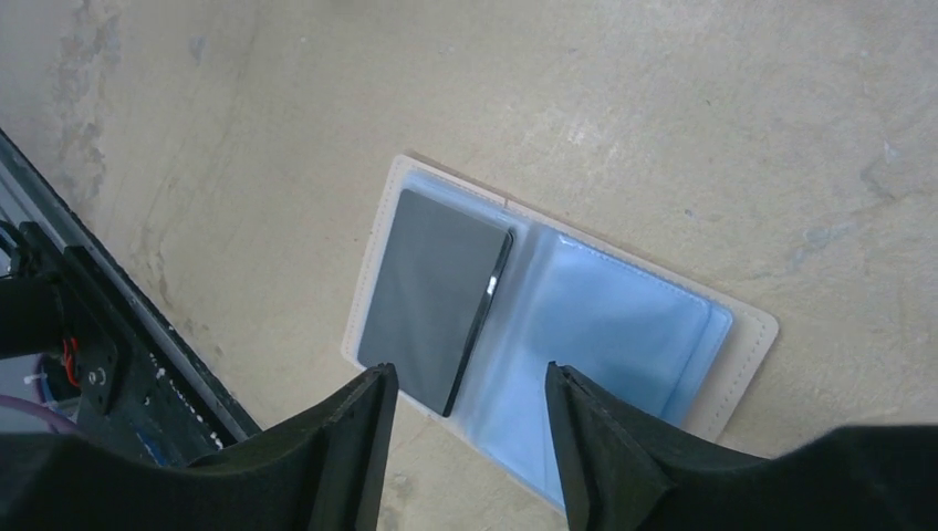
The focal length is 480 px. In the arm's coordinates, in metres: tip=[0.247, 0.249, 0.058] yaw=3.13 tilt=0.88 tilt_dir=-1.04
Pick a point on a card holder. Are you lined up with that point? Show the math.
Card holder: pixel (597, 312)
Spot straight below the gripper: (532, 331)
Offset right in the picture ≈ 0.025 m
Offset up in the picture ≈ 0.010 m
Picture right, in the arm's axes = (cos(yaw), sin(yaw)) = (cos(3.13), sin(3.13)) = (-1.000, 0.012)
Picture up, in the arm's axes = (-sin(yaw), cos(yaw)) = (-0.012, -1.000)
Move = offset right × picture right + offset up × picture up = 0.025 × (-1.000, 0.012) + 0.010 × (-0.012, -1.000) = (-0.025, -0.010) m
Goal = tip + move = (0.247, 0.249) + (-0.025, -0.010) = (0.222, 0.239) m
Length of the move = √((-0.025)² + (-0.010)²) = 0.027 m
Lined up (within 0.02 m)? 0.027 ≥ 0.02, so no
